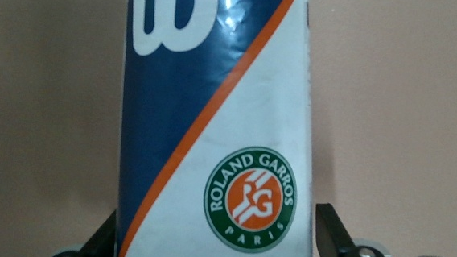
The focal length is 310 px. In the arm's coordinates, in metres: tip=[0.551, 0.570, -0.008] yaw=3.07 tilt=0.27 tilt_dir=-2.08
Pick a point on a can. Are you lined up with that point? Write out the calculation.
Can: pixel (215, 207)
Going straight down, the gripper lands at: (226, 213)
Offset right in the picture ≈ -0.007 m
Offset up in the picture ≈ 0.017 m
Picture right, in the arm's axes = (cos(yaw), sin(yaw)) = (cos(3.07), sin(3.07)) = (-0.997, 0.072)
Picture up, in the arm's axes = (-sin(yaw), cos(yaw)) = (-0.072, -0.997)
Move = offset right × picture right + offset up × picture up = -0.007 × (-0.997, 0.072) + 0.017 × (-0.072, -0.997) = (0.006, -0.017) m
Goal = tip + move = (0.551, 0.570) + (0.006, -0.017) = (0.557, 0.553) m
Length of the move = √(0.006² + (-0.017)²) = 0.018 m
Lined up (within 0.02 m)? 0.018 < 0.02, so yes
